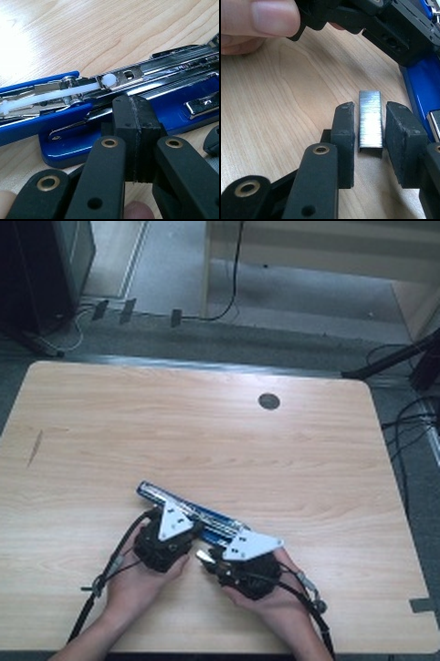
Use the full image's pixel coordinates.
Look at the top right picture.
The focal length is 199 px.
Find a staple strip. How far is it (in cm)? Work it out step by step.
Position in the image: (370, 120)
Edges: (370, 90), (370, 147)
Size in the image = 147 - 90 = 57 px
Real size ~ 2.9 cm
Distance from the camera = focal length * real size / size in the image = 199 * 2.9 / 57 = 10.1 cm
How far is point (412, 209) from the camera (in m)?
0.092
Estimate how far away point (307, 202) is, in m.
0.048
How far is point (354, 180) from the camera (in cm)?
10.0
